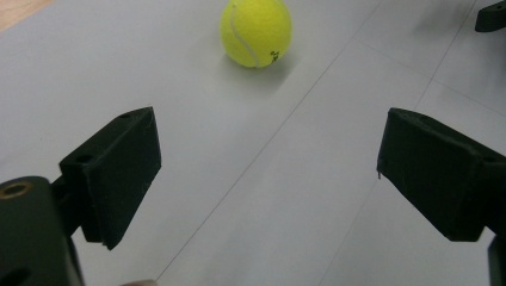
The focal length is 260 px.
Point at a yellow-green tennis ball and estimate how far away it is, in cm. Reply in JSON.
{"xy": [255, 24], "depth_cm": 21.0}
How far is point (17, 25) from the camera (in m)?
0.278
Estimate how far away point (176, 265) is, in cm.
17.7
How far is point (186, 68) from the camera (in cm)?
25.8
